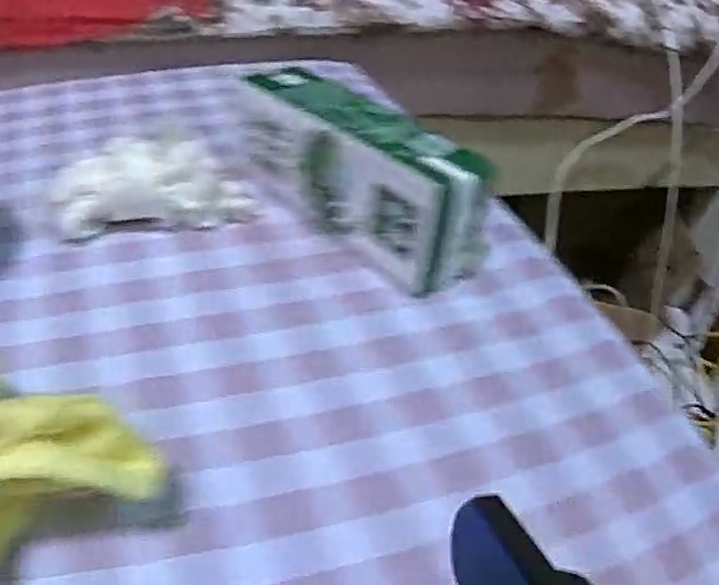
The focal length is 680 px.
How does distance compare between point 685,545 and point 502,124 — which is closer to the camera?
point 685,545

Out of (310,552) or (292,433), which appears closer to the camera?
(310,552)

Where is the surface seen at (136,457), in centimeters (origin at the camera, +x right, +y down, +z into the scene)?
(-5.8, 4.4, 16.6)

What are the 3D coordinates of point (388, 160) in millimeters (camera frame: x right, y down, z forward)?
(13, -52, 265)

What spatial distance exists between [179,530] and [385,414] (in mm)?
82

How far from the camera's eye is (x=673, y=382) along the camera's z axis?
0.910 metres

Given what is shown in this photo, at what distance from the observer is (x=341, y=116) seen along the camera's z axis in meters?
0.292

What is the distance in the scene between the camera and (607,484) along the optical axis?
0.218 metres

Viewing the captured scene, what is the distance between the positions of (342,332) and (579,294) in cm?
11.7

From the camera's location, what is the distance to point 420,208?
10.26 inches

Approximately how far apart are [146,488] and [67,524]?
0.037m

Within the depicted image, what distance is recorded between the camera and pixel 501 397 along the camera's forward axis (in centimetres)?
24.5

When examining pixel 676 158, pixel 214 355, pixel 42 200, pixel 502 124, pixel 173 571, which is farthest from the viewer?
pixel 676 158

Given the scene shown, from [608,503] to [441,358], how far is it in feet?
0.278

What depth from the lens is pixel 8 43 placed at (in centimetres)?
42.9

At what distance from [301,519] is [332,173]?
0.156 m

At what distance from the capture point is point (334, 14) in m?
0.524

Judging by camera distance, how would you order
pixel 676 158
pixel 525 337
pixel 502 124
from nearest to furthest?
pixel 525 337 → pixel 502 124 → pixel 676 158

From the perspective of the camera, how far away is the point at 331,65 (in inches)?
19.76

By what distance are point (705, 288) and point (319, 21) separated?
0.836 meters

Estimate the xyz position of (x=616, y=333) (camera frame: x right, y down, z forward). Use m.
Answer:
(0.115, 0.017, 0.283)

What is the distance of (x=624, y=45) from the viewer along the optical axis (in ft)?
2.169
